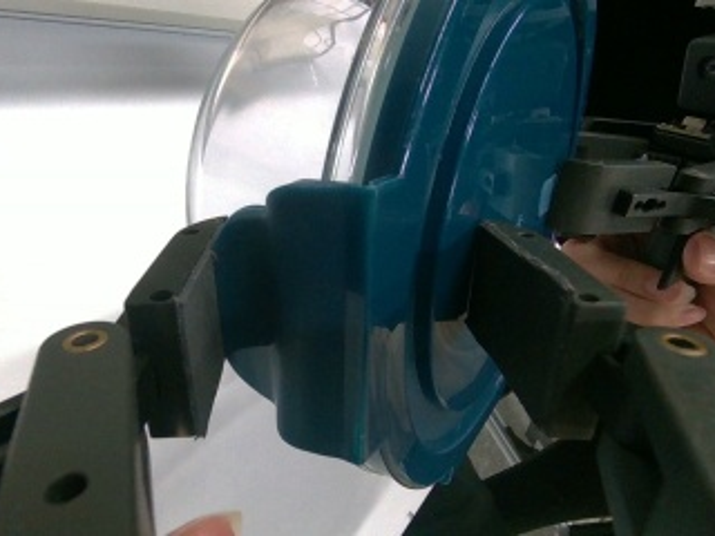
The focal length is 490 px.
Input: Would you say point 360,452 or point 334,494 is farther from the camera?
Output: point 334,494
Input: the camera and point 443,327 more than 20 centimeters apart?
Output: no
Input: Find the depth of point 334,313. Answer in centimetres.
Output: 8.9 centimeters
Input: i need the depth for point 188,240
Answer in centimetres.
Output: 9.6 centimeters
